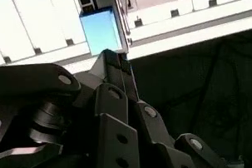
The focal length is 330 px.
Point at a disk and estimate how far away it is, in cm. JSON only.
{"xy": [100, 31], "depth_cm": 20.1}
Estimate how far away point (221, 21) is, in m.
0.36
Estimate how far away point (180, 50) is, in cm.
127.6
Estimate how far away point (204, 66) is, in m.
1.31
